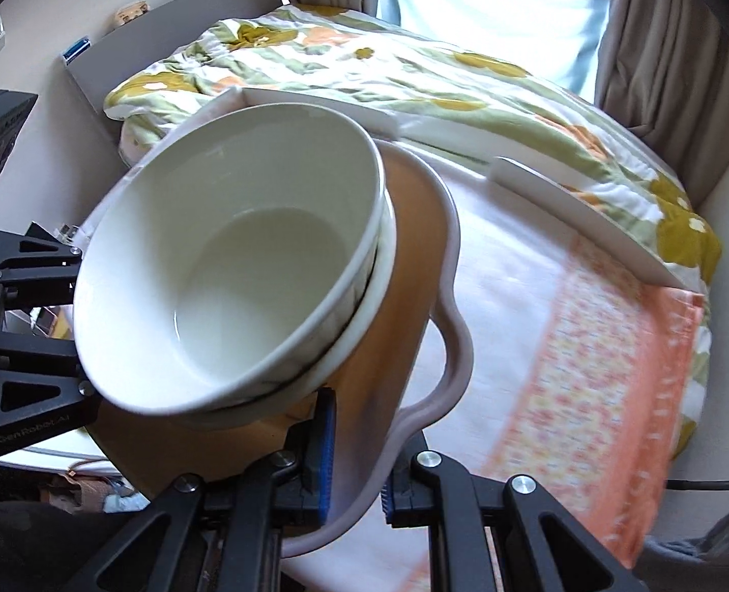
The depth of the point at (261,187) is 12 cm.
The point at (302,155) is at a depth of 11 cm.
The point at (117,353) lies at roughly 8 cm from the camera.
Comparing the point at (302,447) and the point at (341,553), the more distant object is the point at (341,553).
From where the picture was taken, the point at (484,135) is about 54 cm away.
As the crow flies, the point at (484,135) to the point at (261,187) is 58 cm.
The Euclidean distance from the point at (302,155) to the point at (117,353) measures 10 cm.
